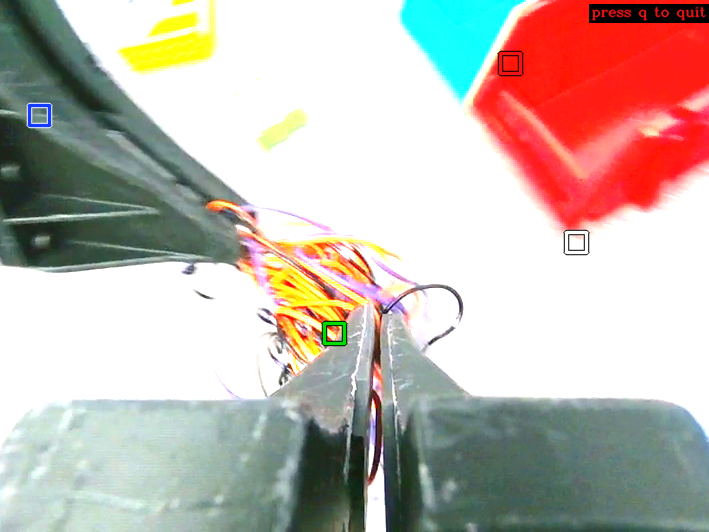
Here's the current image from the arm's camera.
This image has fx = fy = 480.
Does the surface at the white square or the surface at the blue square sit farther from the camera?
surface at the white square
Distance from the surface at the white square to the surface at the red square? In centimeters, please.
11.9
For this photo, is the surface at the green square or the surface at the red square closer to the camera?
surface at the green square
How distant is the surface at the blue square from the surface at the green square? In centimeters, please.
11.1
